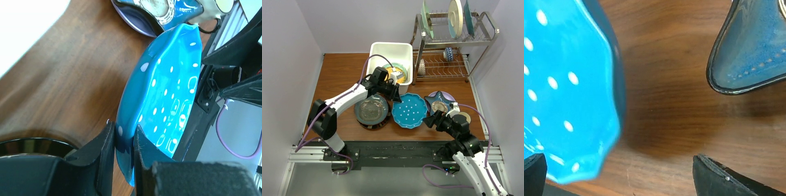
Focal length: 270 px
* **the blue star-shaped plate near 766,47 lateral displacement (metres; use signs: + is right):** 0.098
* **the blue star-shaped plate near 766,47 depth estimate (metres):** 0.178
